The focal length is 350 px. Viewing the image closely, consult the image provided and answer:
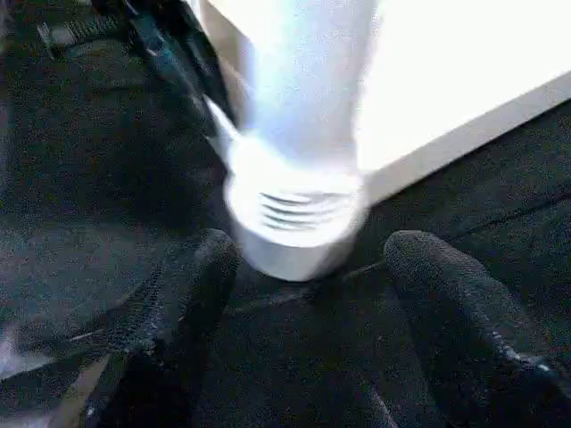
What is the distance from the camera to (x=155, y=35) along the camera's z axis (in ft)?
0.606

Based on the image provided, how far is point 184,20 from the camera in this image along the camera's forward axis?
18.8 cm

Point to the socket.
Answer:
(299, 224)

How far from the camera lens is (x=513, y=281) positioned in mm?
162
